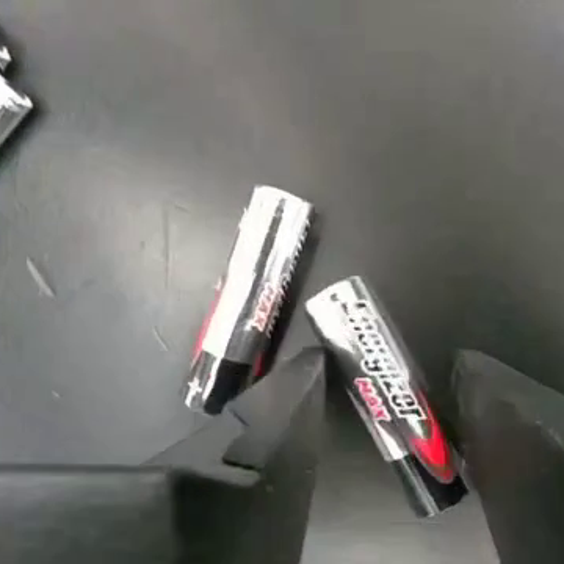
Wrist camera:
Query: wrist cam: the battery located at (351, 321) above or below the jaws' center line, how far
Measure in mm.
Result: Up by 12 millimetres
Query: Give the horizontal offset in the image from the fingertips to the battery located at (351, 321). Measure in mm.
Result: Left by 9 millimetres
